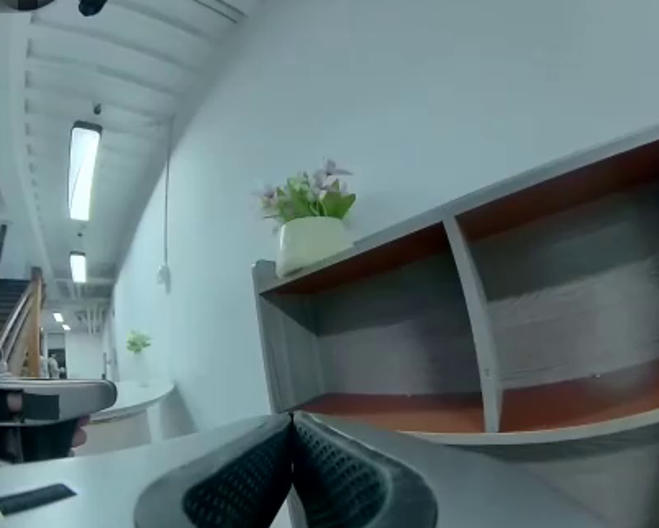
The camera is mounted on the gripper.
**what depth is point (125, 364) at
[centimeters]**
211.8 cm

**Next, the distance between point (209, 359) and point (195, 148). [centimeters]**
98.6 cm

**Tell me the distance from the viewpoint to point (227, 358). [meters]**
0.694 m

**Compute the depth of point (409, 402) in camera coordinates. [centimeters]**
31.6 cm

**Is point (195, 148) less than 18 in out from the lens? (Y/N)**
N

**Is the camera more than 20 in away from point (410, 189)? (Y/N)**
N

